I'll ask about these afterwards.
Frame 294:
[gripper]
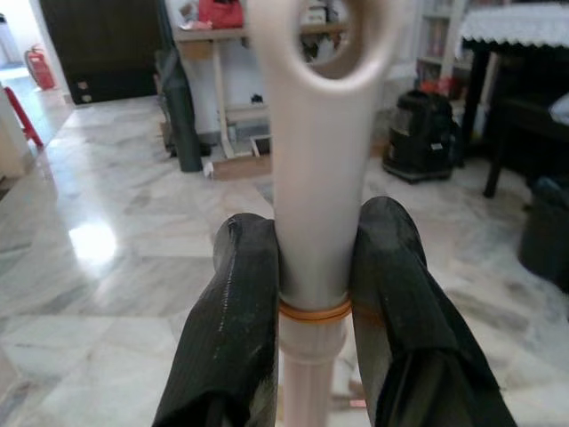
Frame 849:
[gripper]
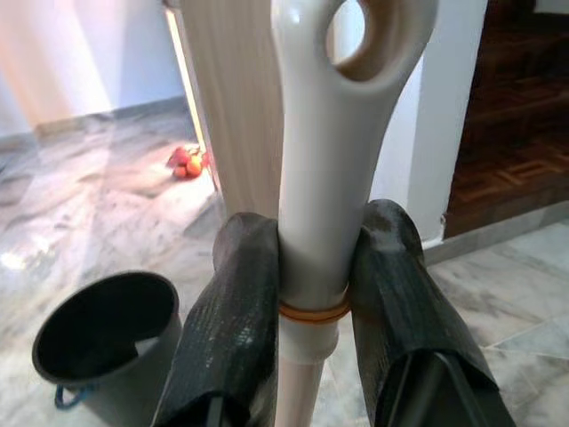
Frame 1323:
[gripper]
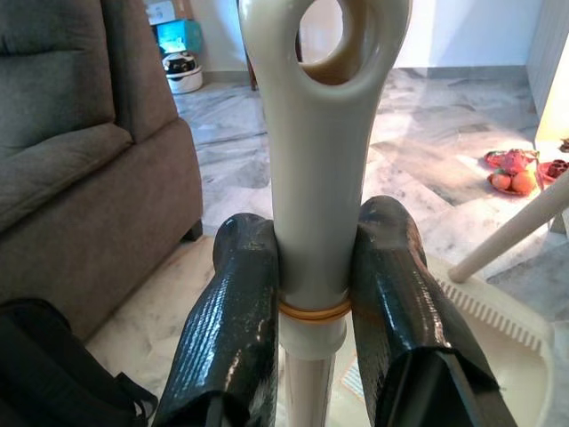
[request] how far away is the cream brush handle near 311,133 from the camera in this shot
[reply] 67 mm
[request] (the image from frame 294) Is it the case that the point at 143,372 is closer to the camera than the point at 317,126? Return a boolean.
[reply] false
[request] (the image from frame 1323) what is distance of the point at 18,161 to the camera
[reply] 787 mm
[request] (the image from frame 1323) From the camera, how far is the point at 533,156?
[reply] 1351 mm
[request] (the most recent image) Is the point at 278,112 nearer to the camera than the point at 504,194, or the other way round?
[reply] the point at 278,112
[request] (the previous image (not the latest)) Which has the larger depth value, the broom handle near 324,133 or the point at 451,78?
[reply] the point at 451,78
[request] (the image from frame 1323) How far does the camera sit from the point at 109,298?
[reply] 952 mm
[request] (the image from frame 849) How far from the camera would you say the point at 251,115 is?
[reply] 1189 mm
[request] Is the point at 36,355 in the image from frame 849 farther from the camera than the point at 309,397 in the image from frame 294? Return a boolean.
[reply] true
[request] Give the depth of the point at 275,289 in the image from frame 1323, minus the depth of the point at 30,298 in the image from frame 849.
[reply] -1164 mm
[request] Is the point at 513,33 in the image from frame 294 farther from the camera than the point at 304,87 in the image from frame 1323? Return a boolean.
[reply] true
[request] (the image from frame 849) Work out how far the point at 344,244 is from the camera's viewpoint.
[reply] 83 mm
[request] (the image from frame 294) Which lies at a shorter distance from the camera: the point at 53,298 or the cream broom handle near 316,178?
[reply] the cream broom handle near 316,178
